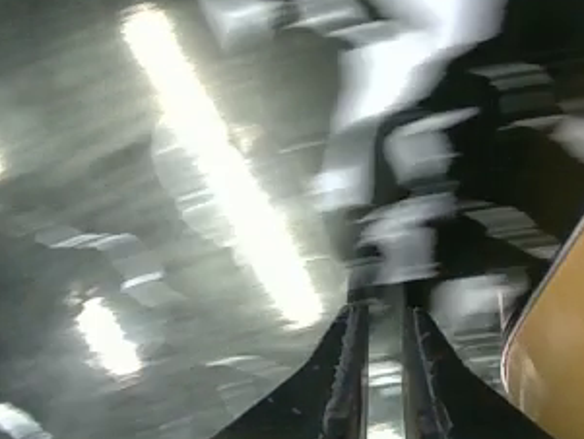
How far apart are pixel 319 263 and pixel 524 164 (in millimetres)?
43

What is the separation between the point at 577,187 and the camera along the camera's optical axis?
13.0cm

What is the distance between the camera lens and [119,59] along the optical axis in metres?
0.133

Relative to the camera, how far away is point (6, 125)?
14.3cm

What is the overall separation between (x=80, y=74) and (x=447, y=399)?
0.276 feet

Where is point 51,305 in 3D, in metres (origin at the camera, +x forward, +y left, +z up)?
(0.163, 0.049, -0.018)

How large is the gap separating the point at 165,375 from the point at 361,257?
5.3cm

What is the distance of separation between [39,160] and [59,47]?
0.89 inches

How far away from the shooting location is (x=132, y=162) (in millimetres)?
143

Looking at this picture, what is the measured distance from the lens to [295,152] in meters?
0.136

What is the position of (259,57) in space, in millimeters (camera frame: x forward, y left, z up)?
(129, 5, 27)

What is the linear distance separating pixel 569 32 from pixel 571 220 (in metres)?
0.035

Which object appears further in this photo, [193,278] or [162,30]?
[193,278]

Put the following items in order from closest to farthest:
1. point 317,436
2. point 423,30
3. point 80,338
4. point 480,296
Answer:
point 317,436 → point 423,30 → point 480,296 → point 80,338

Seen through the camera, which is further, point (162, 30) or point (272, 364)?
point (272, 364)

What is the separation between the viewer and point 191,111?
0.136 m

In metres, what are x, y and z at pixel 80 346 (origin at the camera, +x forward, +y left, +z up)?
(0.167, 0.044, -0.027)

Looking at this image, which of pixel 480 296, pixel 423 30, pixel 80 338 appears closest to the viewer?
pixel 423 30

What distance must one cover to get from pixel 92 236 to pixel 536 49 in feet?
0.294

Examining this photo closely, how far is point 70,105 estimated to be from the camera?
139 mm

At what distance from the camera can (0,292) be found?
0.535 ft

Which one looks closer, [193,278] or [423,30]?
[423,30]

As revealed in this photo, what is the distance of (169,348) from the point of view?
0.537 ft
